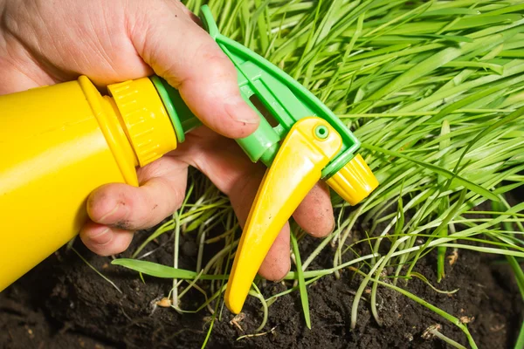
Tell me if the yellow trigger lever would slide into a 4 cm opening without touching the sides.
A. No B. Yes
Answer: B
How long is the green trigger handle in reality?
A. 9 cm B. 5 cm C. 36 cm D. 18 cm
Answer: A
What would the yellow trigger lever measure tip to tip?
A. 16 cm B. 8 cm
Answer: B
Using depth, how far is the green trigger handle seen at (268, 94) from the yellow trigger lever seen at (279, 199)?
A. 3 cm B. 4 cm
Answer: B
